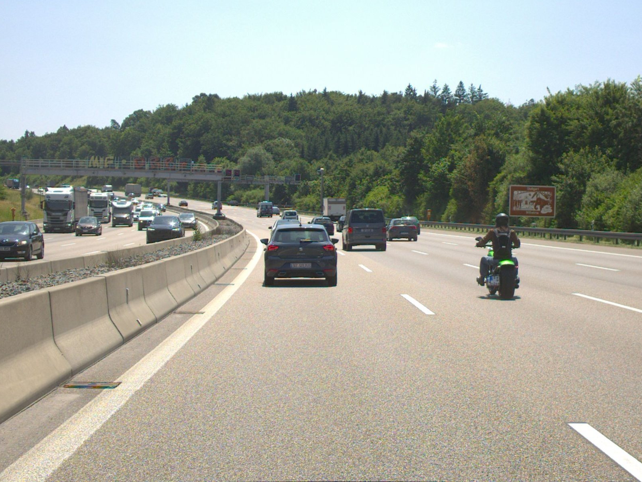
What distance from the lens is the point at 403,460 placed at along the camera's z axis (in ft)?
28.7

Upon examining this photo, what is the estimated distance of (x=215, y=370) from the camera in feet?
45.7

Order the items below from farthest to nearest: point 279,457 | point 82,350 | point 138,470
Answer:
point 82,350, point 279,457, point 138,470

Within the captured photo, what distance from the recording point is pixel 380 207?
62892mm

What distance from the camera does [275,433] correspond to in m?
9.82

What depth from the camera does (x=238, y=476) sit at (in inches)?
322

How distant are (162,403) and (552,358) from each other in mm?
5379

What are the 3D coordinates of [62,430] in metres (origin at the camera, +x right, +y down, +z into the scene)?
(-1.86, 1.35, 9.90)

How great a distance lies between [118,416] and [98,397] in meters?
1.11

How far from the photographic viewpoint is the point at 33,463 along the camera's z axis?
8.61 m

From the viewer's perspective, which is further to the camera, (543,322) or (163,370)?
(543,322)

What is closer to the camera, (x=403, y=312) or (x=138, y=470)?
(x=138, y=470)

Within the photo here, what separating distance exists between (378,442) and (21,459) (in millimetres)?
2382

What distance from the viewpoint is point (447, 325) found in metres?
19.5

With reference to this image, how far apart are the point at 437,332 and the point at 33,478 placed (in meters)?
10.8

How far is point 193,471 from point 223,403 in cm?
310

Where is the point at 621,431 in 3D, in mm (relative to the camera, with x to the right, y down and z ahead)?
(2163, 1360, 9887)

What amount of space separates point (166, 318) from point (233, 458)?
11.2m

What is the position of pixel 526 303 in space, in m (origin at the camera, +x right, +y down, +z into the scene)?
(3.67, 1.11, 24.55)

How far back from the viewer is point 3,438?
9.50 m

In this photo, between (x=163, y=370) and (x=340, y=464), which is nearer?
(x=340, y=464)

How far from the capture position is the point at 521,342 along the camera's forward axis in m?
17.1

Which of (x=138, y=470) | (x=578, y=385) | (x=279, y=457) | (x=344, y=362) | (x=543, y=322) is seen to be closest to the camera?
(x=138, y=470)
